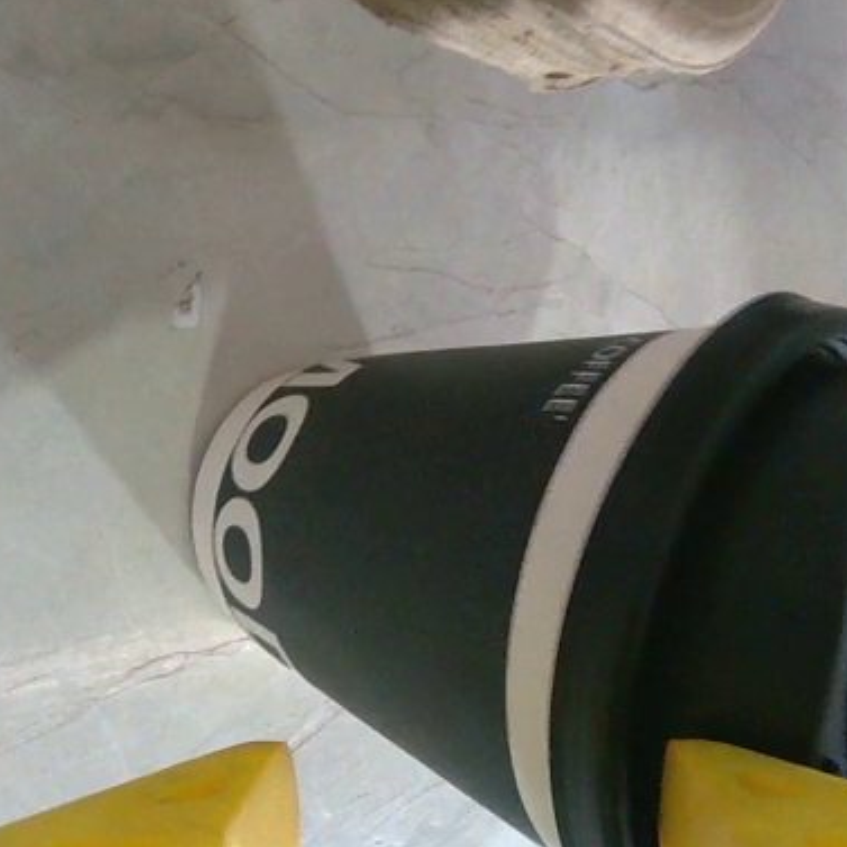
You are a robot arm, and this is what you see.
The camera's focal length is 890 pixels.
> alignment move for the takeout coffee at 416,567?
left 0.8 cm and up 0.8 cm
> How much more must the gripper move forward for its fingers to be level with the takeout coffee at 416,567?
3.1 cm
